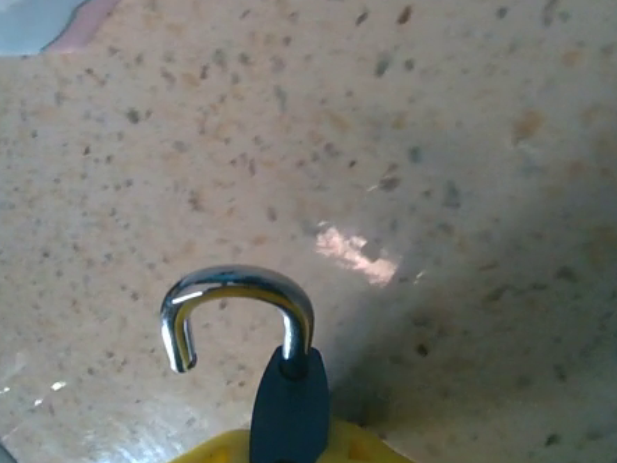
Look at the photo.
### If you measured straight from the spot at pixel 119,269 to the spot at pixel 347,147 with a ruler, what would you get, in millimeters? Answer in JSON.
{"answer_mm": 80}

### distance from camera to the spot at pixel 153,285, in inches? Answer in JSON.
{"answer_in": 5.1}

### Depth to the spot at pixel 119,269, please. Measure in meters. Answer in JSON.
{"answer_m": 0.138}

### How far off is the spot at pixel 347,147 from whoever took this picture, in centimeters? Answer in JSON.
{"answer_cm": 8.5}

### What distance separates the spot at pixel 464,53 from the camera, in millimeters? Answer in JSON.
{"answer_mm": 71}

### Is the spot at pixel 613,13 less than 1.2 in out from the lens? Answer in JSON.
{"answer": false}

